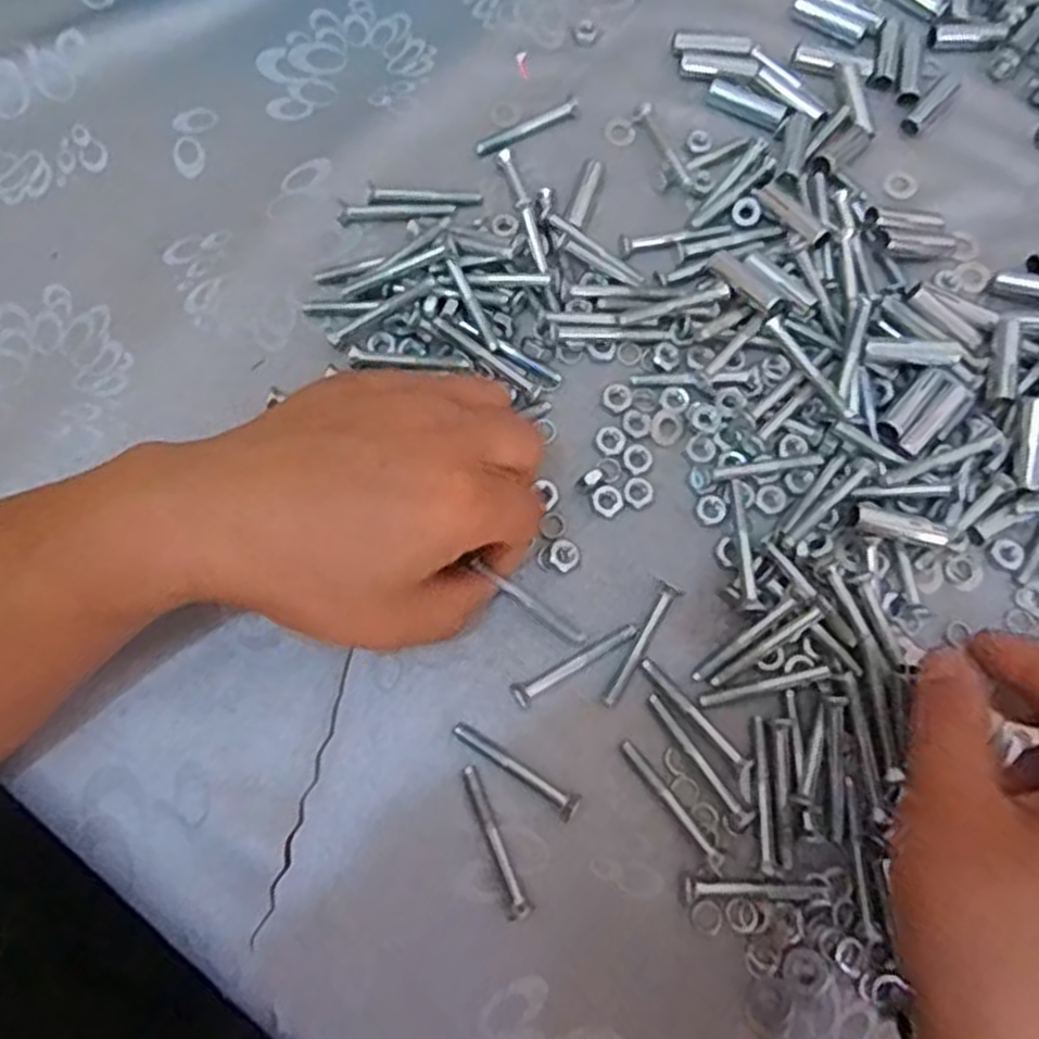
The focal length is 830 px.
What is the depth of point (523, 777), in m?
0.32
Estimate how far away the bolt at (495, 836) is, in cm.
31.5
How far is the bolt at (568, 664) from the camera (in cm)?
33.6
